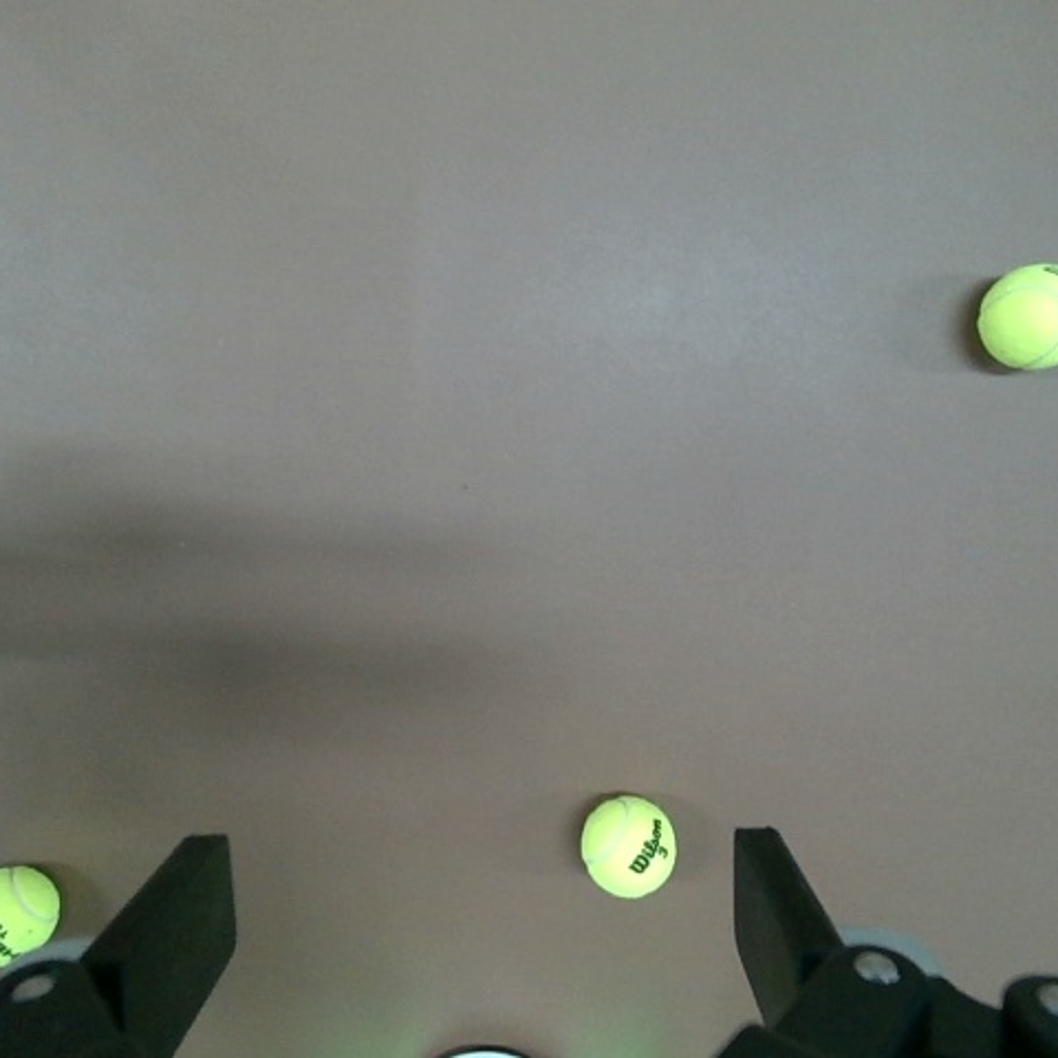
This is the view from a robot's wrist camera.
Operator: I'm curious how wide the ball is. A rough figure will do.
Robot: Roughly 3 inches.
